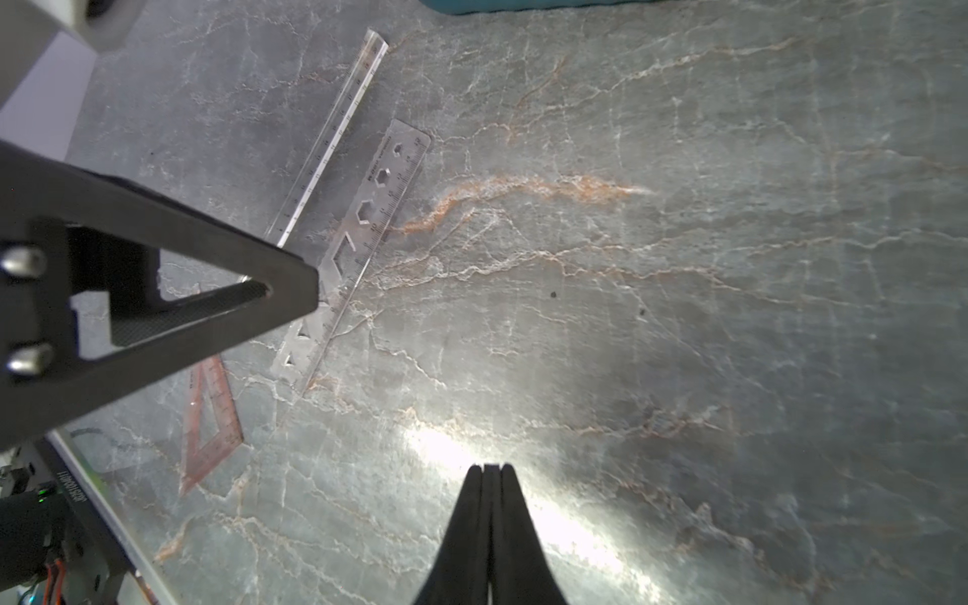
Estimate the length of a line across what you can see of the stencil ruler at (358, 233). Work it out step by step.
True span ≈ 15.6 cm
Edges: (286, 379), (412, 127)
Apparent span = √((412 - 286)² + (379 - 127)²) = 282 px
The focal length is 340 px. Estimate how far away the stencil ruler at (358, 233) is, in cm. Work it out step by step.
Depth = focal length × true span / apparent span = 340 × 15.6 / 282 = 18.8 cm
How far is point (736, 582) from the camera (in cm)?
11.4
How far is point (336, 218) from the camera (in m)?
0.204
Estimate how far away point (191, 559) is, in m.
0.216
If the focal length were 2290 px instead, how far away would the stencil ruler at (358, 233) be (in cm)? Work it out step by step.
Depth = focal length × true span / apparent span = 2290 × 15.6 / 282 = 126.7 cm
